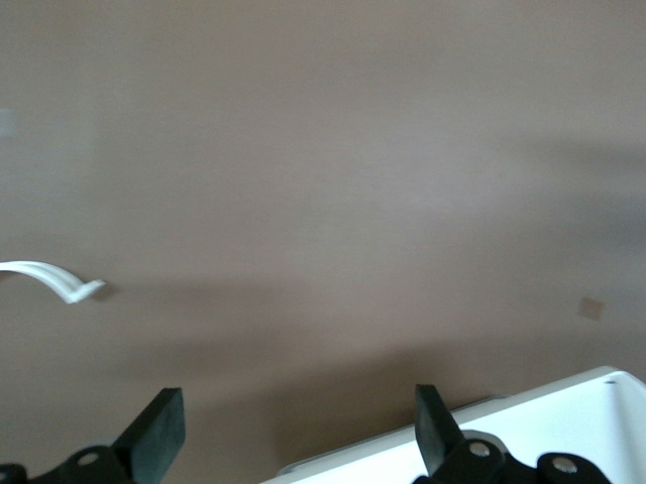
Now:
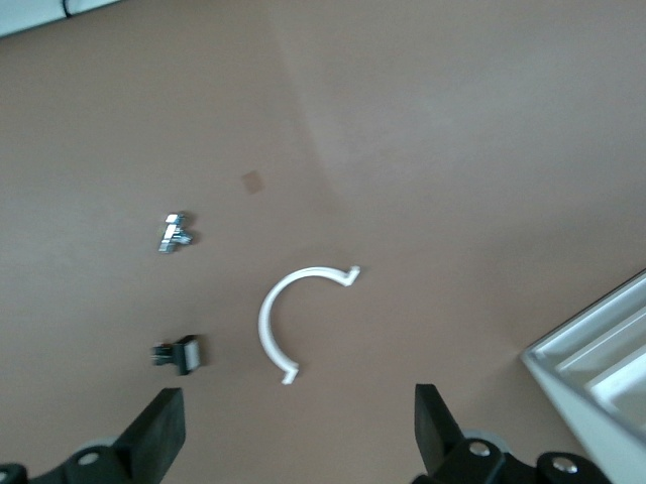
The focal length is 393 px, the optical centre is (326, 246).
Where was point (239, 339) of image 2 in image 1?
out of view
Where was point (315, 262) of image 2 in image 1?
[46, 258]
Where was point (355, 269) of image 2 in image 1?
[96, 284]
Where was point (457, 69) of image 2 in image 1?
[313, 87]
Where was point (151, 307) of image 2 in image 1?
out of view
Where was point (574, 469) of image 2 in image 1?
on the gripper
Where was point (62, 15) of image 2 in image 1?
out of view
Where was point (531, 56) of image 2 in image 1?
[404, 108]
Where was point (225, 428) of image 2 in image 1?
out of view
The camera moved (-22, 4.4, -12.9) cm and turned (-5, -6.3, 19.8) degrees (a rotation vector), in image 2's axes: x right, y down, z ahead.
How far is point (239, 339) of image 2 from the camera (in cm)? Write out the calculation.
In image 1: out of view, so can't triangulate
Depth by eye ≈ 58.3 cm
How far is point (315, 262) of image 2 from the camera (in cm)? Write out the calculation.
In image 1: (46, 258)
Lens distortion: small
Corrected for the turn = (46, 258) rotated by (5, 6.3, -19.8) degrees = (121, 305)
Shift in x = 121 - 315 = -194 px
Pixels from centre = 121 - 326 = -205 px
Depth = (focal length · move right - pixels from centre · move ahead) / shift = (393 · (-22) - (-205) · (-12.9)) / (-194) = (-8646 - 2644.5) / (-194) = -11290.5 / (-194) = 58.2 cm
